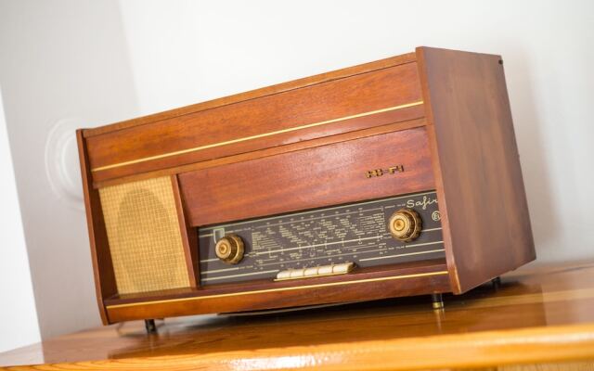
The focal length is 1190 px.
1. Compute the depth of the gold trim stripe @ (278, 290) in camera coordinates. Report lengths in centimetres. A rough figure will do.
Around 167 cm.
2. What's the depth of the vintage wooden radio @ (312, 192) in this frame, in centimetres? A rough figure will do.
Around 168 cm.
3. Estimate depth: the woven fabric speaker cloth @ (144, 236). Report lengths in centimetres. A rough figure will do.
The camera is 182 cm from the woven fabric speaker cloth @ (144, 236).
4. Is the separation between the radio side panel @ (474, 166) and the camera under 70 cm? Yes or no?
No.
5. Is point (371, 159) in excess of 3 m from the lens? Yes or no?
No.
